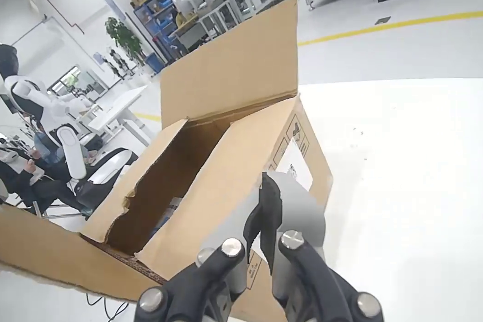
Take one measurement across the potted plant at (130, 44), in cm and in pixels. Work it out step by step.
Actual span: about 110.1 cm
Edge pixels: (107, 20), (144, 58)
Span in pixels = sqrt((144 - 107)^2 + (58 - 20)^2) = 53 px
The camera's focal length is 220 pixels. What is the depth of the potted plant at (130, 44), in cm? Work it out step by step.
Depth = focal length * actual span / span in pixels = 220 * 110.1 / 53 = 457.0 cm
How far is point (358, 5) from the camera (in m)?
2.41
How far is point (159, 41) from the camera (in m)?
4.62
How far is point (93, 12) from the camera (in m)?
4.50
